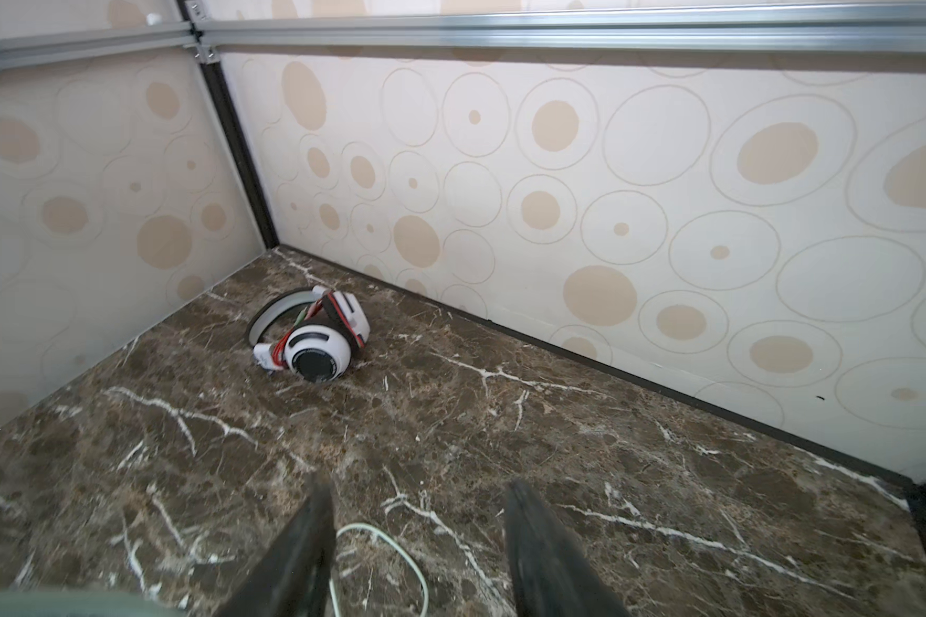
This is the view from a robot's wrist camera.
Input: Right or left: which way to slide the gripper toward the white headphones at column 322, row 342?
Output: Left.
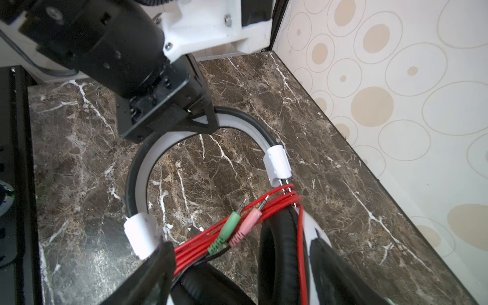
Input: Right or left: which way to slide the gripper toward the black-padded cups at column 280, row 250?
Output: Right.
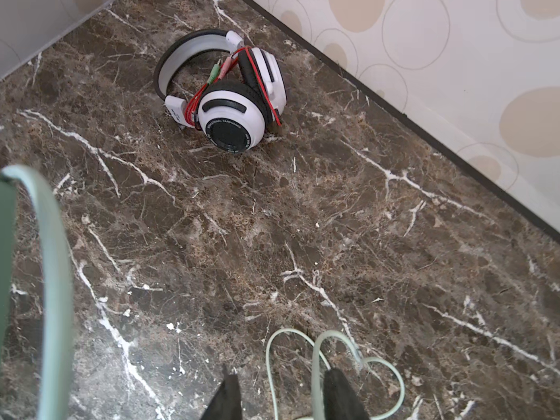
Input: Right or left: which way to slide the gripper toward the white headphones at column 233, row 104?
Output: Left.
